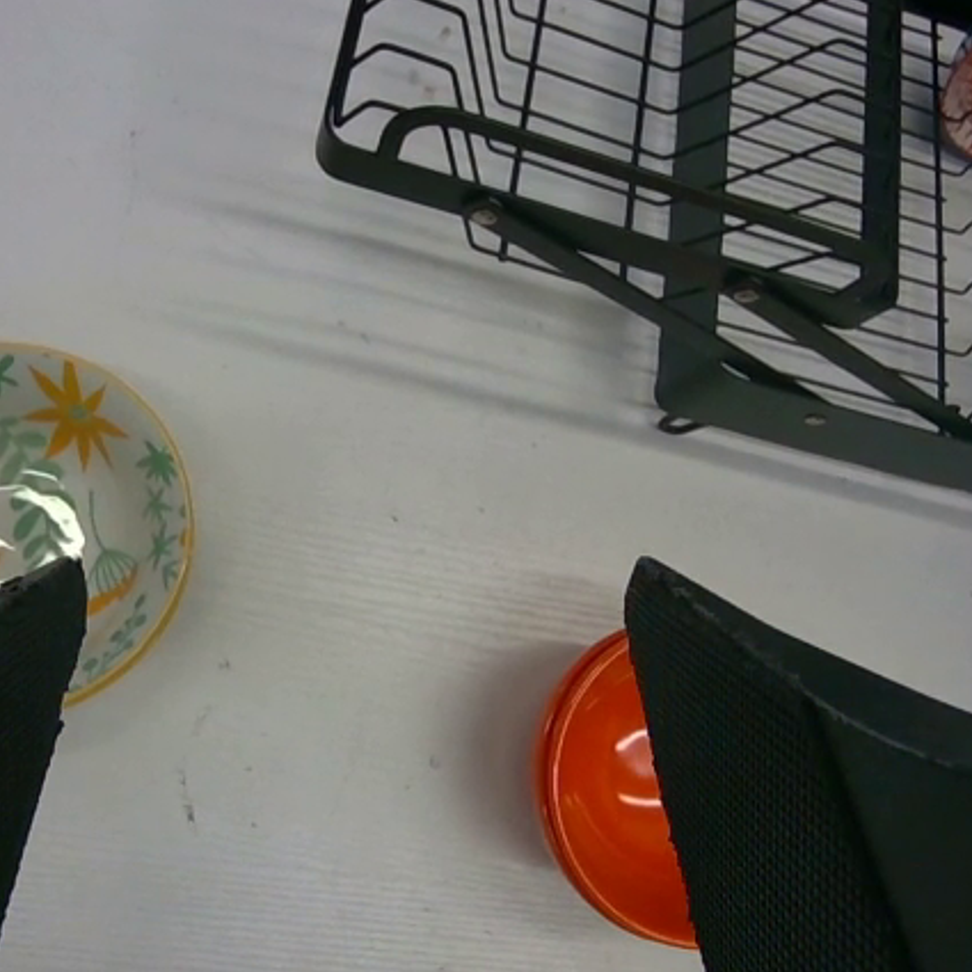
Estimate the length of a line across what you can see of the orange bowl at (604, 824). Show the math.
Physical size ≈ 9.1 cm
Edge pixels: (571, 671), (631, 932)
Size in pixels = √((631 − 571)² + (932 − 671)²) = 268 px
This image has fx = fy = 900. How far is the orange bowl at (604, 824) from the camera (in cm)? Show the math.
Distance = focal length × physical size / size in pixels = 900 × 9.1 / 268 = 30.6 cm
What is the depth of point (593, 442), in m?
0.411
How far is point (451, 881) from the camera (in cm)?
35.2
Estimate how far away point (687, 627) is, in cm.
11.8
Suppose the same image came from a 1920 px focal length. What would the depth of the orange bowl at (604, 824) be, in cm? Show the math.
Distance = focal length × physical size / size in pixels = 1920 × 9.1 / 268 = 65.2 cm
